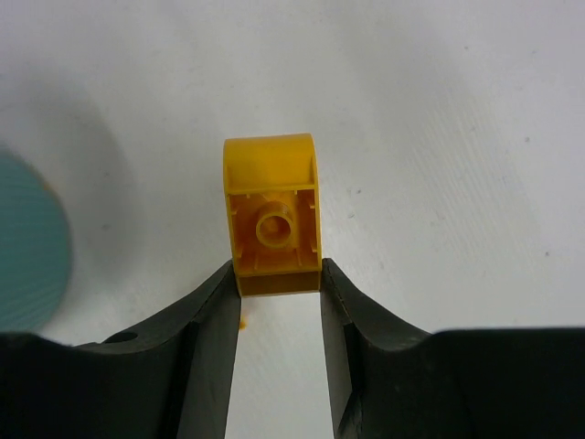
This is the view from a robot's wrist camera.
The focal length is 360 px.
The surface at 288,244 is at a depth of 5.1 in.
Out of the surface at 386,340 and the surface at 65,158, the one further from the camera is the surface at 65,158.
In terms of distance to the camera, between the surface at 159,133 and the surface at 206,334 the larger belongs to the surface at 159,133.
Taking depth into account, the surface at 323,229 and the surface at 283,392 are 4.8 in apart.
In this image, the depth of the surface at 283,392 is roughly 10.3 in.
The distance from the camera to the surface at 323,229 is 10.3 in.
